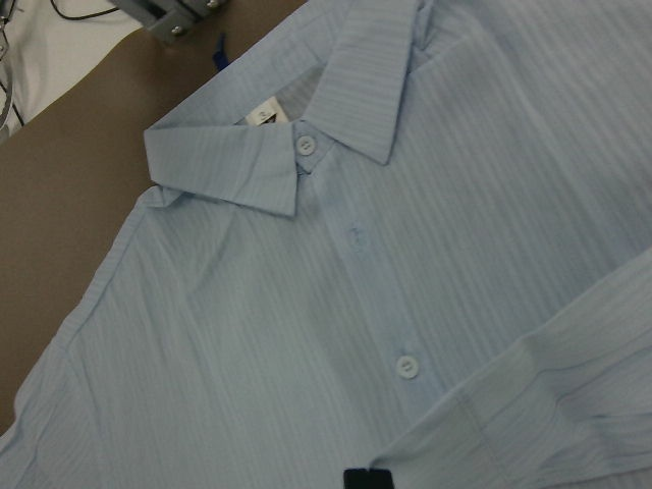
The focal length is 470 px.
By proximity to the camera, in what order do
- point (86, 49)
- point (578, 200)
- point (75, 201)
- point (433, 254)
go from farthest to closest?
point (86, 49)
point (75, 201)
point (433, 254)
point (578, 200)

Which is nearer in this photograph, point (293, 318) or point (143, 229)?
point (293, 318)

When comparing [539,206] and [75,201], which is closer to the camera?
[539,206]

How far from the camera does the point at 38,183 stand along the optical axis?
399 mm

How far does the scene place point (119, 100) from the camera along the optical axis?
0.370 meters

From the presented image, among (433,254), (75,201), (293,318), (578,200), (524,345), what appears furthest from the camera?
(75,201)

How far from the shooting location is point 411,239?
27.1cm

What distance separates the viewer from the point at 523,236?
0.813 ft

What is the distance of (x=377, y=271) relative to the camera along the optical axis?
277 mm

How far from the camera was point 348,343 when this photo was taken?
11.02 inches

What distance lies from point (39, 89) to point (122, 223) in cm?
32.5

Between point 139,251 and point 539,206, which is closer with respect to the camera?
point 539,206

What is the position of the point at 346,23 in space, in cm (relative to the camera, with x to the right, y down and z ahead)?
(1.2, -13.6, 29.3)

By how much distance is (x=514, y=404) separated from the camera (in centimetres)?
20.9

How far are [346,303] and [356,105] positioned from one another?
121 millimetres

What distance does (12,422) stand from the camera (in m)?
0.388

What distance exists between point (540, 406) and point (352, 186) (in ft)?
0.507

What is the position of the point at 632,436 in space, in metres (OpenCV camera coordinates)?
(0.139, 0.088, 0.214)

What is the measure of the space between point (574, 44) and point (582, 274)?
0.120 m

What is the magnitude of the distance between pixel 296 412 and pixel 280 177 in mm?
147

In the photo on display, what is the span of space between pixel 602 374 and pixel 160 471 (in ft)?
0.927

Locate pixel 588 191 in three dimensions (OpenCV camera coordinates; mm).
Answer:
(132, -26, 237)

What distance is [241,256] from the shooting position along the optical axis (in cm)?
31.4
